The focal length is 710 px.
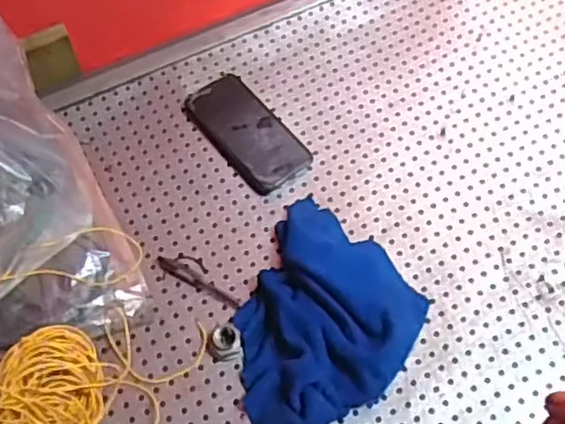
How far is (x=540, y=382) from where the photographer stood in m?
0.709

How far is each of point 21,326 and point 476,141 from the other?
56.5 cm

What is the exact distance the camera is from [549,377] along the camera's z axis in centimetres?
71.1

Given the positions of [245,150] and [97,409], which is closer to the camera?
[97,409]

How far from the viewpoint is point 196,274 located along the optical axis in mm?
785

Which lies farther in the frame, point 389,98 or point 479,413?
point 389,98

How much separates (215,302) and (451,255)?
0.869 feet

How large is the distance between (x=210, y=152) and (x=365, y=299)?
28.0 centimetres

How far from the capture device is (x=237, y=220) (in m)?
0.824

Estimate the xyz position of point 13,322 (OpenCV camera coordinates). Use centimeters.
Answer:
(-28.1, 11.6, 73.3)

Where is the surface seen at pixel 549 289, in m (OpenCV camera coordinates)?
(0.283, 0.082, 0.763)

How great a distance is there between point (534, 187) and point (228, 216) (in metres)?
0.357

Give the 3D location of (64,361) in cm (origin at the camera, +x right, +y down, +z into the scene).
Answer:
(-21.4, 14.6, 68.8)

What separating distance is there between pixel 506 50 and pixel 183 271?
52.0cm

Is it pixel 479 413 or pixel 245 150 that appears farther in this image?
pixel 245 150

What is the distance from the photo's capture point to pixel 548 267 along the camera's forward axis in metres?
0.777

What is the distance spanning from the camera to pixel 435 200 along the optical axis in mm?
830

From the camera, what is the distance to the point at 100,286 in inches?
30.09

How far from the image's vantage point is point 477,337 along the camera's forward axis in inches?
28.99

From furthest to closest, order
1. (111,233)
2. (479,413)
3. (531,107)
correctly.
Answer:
1. (531,107)
2. (111,233)
3. (479,413)

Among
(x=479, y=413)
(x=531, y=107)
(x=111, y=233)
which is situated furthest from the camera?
(x=531, y=107)

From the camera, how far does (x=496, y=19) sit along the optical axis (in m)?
0.977

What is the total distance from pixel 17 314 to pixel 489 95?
0.621 meters
